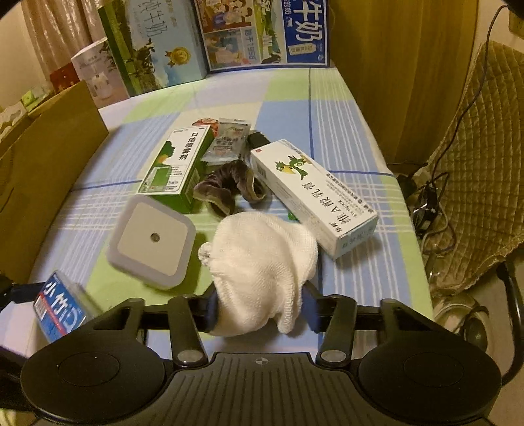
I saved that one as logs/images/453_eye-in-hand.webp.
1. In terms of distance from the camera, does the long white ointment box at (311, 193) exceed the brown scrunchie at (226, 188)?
no
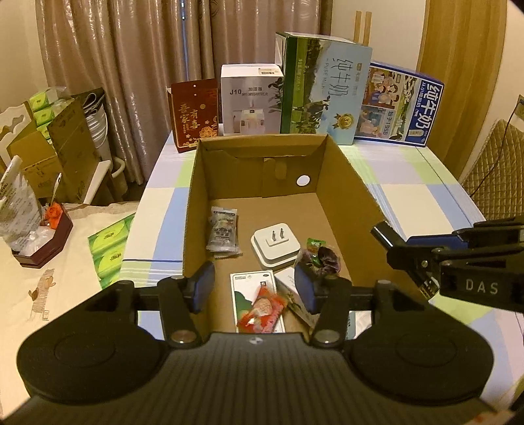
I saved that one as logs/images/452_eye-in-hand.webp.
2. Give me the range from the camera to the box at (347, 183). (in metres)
0.333 m from the camera.
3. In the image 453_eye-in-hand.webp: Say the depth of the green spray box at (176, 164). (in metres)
That's 0.242 m.
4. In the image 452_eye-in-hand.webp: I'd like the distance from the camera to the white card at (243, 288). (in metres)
About 0.290 m from the camera.
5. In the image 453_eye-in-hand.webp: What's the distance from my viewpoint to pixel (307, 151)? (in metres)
It's 0.275 m away.
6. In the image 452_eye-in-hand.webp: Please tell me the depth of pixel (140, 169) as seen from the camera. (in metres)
I'd say 1.593 m.
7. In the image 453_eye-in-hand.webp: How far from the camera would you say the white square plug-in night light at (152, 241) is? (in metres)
Maybe 0.174 m.
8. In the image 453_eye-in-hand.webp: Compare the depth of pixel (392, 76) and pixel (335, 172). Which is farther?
pixel (392, 76)
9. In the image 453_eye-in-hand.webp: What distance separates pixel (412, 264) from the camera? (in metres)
Somewhere near 0.176 m.
